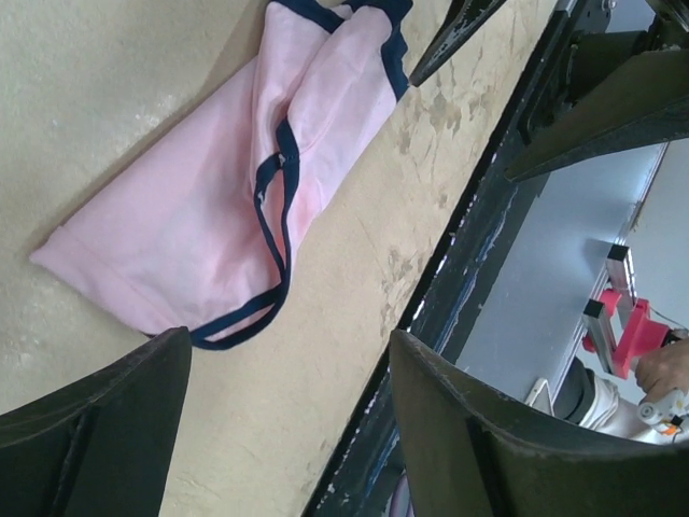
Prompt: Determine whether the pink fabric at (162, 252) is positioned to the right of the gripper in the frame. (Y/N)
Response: N.

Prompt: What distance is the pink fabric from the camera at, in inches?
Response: ~8.7 inches.

